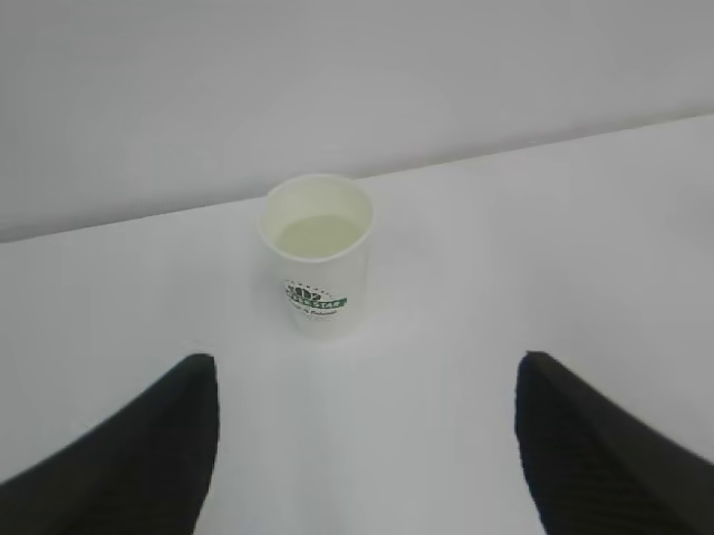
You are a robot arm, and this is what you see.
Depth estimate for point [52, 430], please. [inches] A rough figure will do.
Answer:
16
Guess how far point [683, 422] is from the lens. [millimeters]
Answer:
382
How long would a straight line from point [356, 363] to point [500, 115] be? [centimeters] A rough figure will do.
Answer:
33
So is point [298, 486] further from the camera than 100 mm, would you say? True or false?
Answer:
true
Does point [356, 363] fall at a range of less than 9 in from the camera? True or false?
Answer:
false
